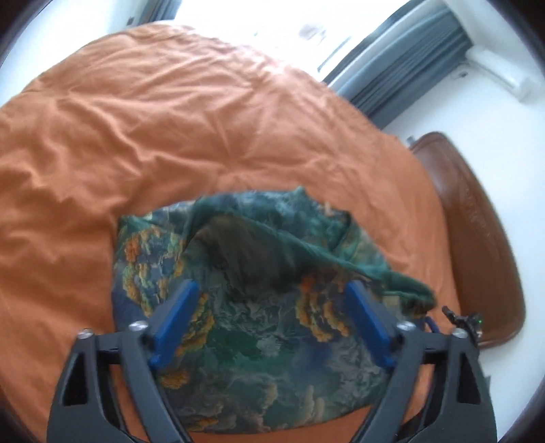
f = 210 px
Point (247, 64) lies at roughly 0.615 metres from the camera.
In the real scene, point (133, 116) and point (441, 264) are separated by 1.340 metres, point to point.
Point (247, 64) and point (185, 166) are 0.634 metres apart.
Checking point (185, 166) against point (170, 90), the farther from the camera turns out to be point (170, 90).
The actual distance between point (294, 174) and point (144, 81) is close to 0.393 metres.
